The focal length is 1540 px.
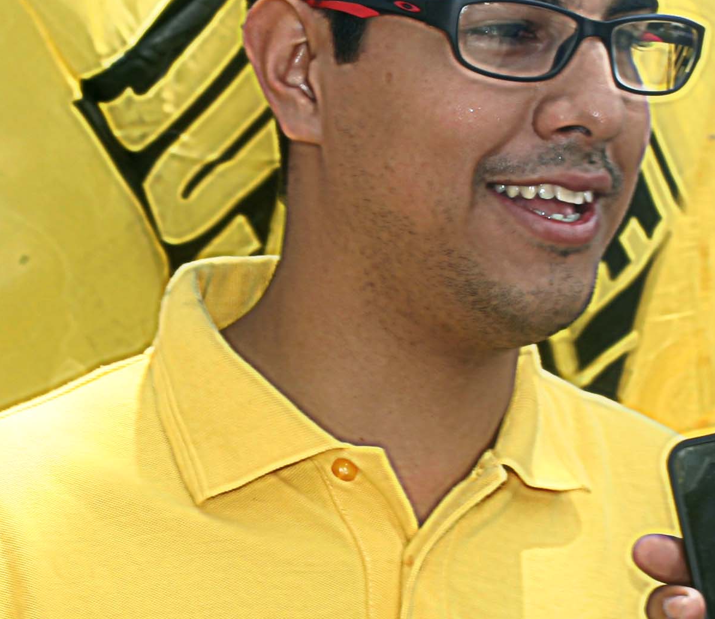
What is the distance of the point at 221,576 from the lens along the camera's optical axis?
60.4 inches

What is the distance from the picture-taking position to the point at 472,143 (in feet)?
5.55

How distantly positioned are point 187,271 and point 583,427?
524mm

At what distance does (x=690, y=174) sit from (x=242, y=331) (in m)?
1.03

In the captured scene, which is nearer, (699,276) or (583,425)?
(583,425)

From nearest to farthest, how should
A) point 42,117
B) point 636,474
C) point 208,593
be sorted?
point 208,593 < point 636,474 < point 42,117

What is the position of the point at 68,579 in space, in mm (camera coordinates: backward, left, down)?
(-1498, 283, 264)

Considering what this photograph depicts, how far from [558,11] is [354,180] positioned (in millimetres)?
300

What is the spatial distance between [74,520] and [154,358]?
26cm

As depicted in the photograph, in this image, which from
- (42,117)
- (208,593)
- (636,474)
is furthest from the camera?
(42,117)

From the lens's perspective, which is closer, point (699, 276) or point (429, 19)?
point (429, 19)

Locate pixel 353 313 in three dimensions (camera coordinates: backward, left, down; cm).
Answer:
(-177, 0, 0)

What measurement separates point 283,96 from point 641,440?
616 millimetres

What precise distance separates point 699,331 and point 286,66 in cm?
101

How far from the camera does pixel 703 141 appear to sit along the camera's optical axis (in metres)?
2.59

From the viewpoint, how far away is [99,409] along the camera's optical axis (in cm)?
168

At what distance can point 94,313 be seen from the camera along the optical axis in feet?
7.52

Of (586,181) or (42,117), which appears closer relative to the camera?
(586,181)

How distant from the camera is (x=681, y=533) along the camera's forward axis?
1.57 m

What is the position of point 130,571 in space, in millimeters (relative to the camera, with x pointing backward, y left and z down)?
(-1520, 225, 260)

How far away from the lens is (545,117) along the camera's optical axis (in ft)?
5.55

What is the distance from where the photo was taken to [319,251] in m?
1.81

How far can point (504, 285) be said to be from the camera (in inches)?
66.3
